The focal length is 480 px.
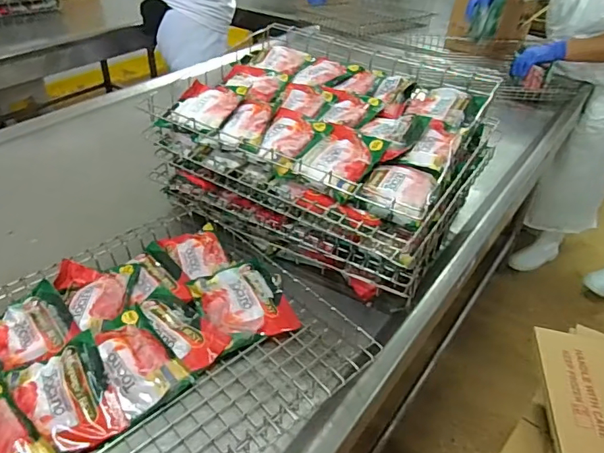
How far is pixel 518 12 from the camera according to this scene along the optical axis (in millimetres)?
1679

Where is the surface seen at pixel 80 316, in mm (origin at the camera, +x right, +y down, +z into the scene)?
(-313, 127, 673)

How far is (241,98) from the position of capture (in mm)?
867

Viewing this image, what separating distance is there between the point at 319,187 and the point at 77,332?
1.320 feet

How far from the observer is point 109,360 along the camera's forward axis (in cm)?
61.1

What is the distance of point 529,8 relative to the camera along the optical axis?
70.12 inches

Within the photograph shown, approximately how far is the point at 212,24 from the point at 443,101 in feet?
3.89

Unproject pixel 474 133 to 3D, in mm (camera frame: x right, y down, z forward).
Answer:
(315, -171, 885)

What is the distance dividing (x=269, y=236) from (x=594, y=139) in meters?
1.29

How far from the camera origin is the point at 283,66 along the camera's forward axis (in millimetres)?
972

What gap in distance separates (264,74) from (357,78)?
0.18 metres

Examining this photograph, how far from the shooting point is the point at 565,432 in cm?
82.0

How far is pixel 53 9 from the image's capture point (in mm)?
2185

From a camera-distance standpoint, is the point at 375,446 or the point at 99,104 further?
the point at 99,104

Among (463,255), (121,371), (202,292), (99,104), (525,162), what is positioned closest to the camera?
(121,371)

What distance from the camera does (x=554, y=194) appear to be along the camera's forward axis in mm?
1782

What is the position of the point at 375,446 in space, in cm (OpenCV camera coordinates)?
(17.9, 54.2, 118.6)

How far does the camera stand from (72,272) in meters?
0.72

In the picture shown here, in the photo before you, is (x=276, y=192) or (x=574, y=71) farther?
(x=574, y=71)

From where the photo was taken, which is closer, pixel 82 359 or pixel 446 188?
pixel 82 359

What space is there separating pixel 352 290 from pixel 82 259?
0.43 m

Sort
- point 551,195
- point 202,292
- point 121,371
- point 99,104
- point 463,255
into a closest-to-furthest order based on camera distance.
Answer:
point 121,371
point 202,292
point 463,255
point 99,104
point 551,195

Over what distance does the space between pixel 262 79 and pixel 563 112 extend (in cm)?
88.1
